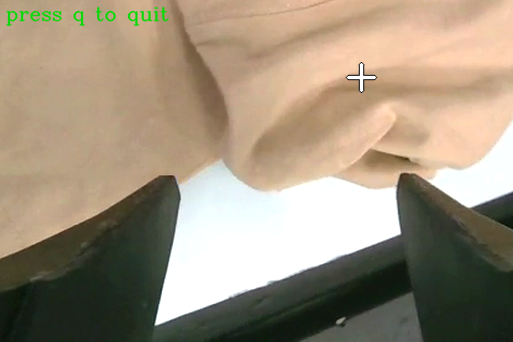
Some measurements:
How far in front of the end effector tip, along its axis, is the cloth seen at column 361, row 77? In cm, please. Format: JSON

{"result_cm": 6.7}

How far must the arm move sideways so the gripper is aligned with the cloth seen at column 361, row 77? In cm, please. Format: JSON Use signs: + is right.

{"right_cm": 3.3}

